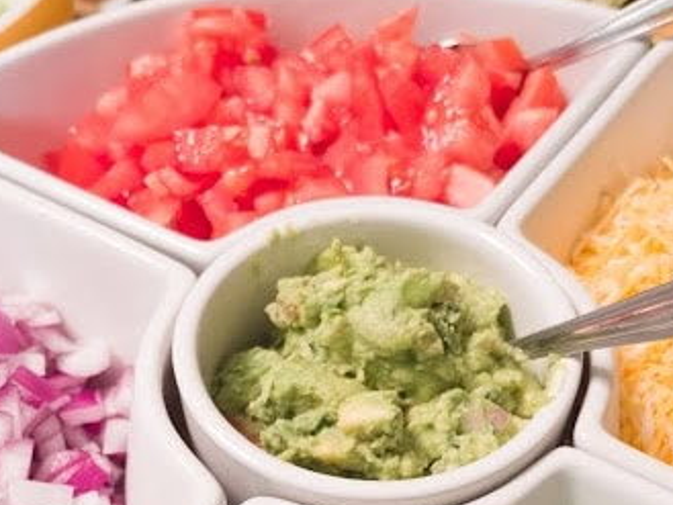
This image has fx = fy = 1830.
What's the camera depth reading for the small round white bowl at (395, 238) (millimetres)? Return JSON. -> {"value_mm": 491}
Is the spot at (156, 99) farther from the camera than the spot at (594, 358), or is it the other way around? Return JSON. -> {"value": "spot at (156, 99)"}
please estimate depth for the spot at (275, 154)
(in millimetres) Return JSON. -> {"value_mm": 533}
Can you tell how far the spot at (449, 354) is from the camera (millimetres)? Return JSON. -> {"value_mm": 469}
